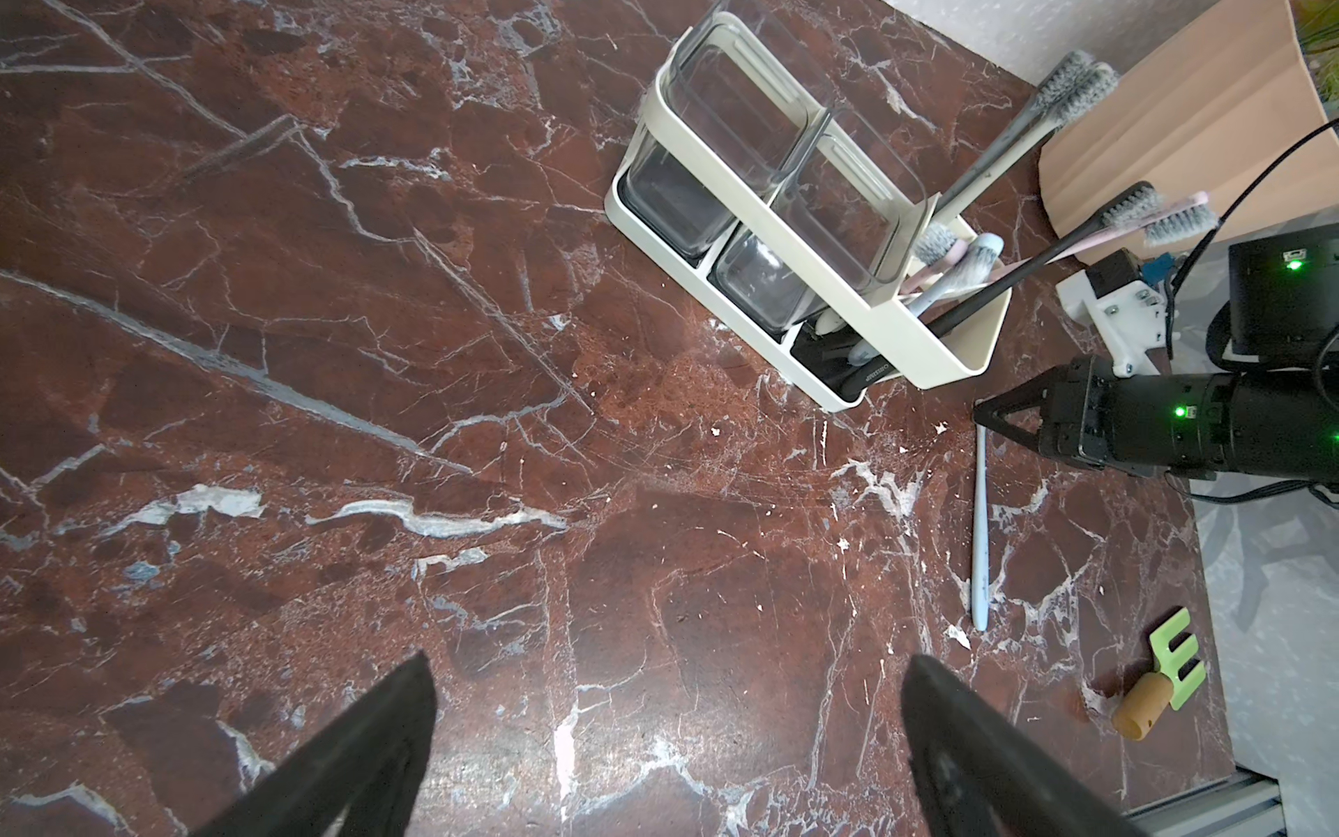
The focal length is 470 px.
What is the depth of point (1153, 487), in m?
0.52
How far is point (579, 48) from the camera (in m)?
0.33
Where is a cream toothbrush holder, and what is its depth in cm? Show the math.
Position in the image: (936, 361)
Edges: (650, 88), (951, 382)
Size in pixels = √((951 - 650)² + (382 - 88)²) = 421 px
True size ≈ 21.8 cm
Depth = focal length · true size / size in pixels = 470 · 21.8 / 421 = 24.3 cm
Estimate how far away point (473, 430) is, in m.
0.26
